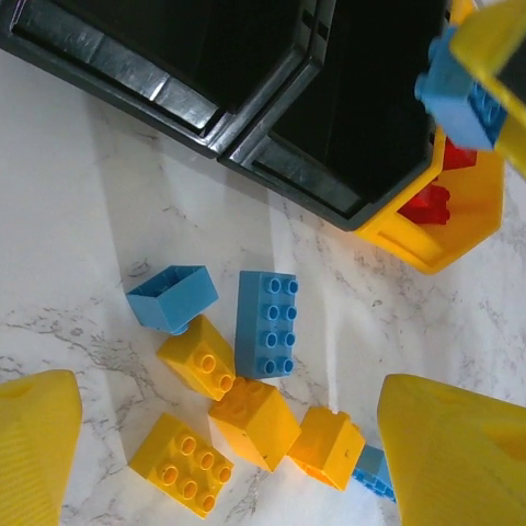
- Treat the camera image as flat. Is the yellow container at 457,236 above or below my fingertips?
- Above.
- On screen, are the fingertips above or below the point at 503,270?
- Below.
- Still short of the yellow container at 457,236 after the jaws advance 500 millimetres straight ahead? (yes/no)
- No.
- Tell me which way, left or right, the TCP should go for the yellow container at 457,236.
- Right.
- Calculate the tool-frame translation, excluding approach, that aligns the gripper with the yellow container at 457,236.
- Right: 186 millimetres, down: 83 millimetres.
